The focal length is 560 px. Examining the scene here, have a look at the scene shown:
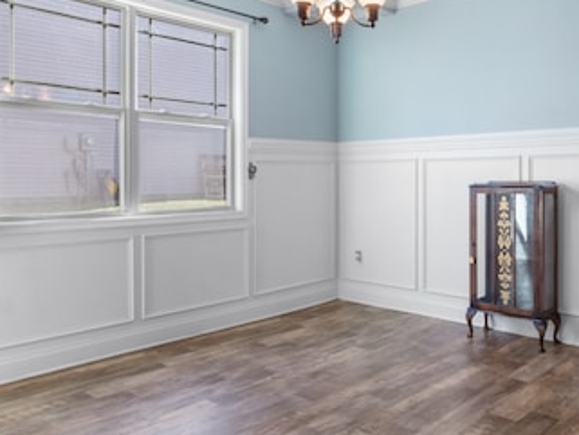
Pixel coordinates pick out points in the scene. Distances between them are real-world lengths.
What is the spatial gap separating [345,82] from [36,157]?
2.75 meters

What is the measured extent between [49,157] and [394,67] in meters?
2.81

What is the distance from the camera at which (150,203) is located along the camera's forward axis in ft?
13.4

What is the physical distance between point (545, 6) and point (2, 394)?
13.7ft

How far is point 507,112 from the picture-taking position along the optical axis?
4.06 m

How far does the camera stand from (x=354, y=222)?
5145 millimetres

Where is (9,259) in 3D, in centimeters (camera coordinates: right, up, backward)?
(-157, -23, -336)

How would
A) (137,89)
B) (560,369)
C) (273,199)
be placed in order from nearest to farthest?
(560,369) < (137,89) < (273,199)

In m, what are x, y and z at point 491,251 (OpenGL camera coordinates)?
(1.44, -0.24, -3.89)

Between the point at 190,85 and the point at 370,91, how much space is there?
163 cm

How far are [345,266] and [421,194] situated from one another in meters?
1.08

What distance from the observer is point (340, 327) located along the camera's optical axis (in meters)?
4.34

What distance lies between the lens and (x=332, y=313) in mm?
4803

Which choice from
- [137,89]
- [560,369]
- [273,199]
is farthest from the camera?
[273,199]

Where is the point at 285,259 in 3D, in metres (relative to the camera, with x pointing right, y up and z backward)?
(-0.01, -0.35, -4.88)

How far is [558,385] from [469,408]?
0.64 metres

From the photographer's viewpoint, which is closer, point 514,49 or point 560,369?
point 560,369

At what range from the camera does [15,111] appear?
3.42 metres

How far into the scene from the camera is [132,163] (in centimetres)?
392

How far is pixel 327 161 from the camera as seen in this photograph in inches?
204

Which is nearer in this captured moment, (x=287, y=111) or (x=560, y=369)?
(x=560, y=369)

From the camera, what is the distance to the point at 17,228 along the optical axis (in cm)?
336
